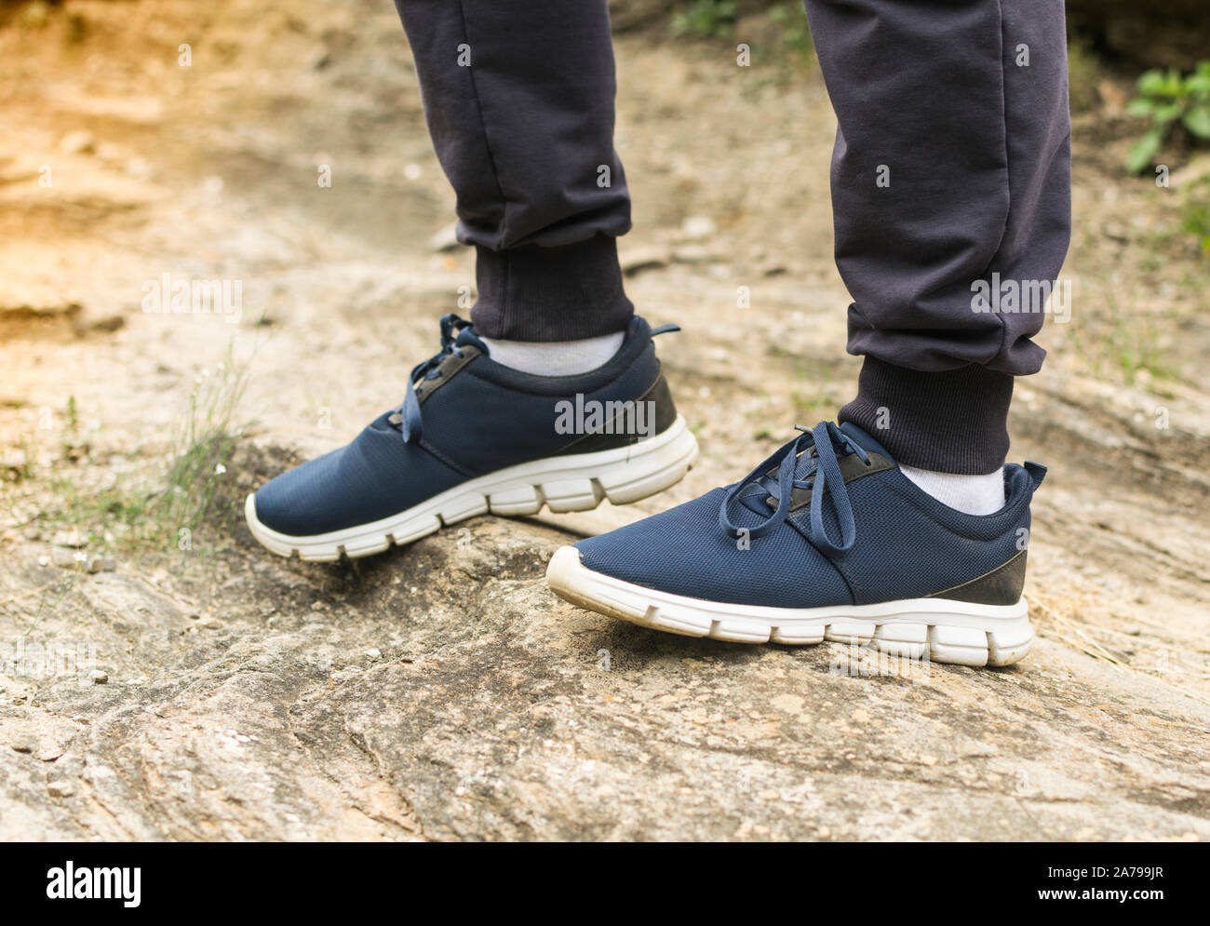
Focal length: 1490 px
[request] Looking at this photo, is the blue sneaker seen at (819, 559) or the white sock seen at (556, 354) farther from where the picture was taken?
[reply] It would be the white sock.
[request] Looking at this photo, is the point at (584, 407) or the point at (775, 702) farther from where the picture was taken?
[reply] It would be the point at (584, 407).
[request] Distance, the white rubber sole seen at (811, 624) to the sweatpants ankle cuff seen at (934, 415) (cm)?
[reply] ~14.6 centimeters
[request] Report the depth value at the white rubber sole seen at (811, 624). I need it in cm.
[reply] I'd estimate 90.4 centimeters.
